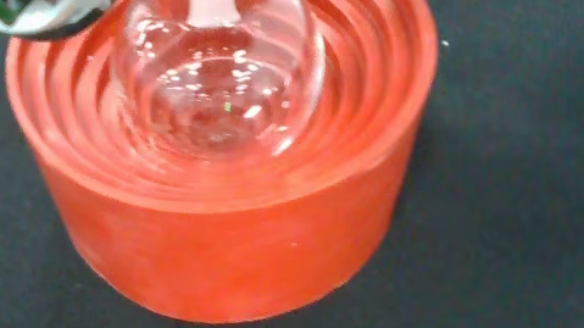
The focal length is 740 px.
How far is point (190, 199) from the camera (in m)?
0.148
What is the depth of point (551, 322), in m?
0.180
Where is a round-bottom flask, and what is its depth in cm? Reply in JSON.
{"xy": [220, 46], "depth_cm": 15.9}
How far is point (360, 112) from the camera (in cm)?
16.4
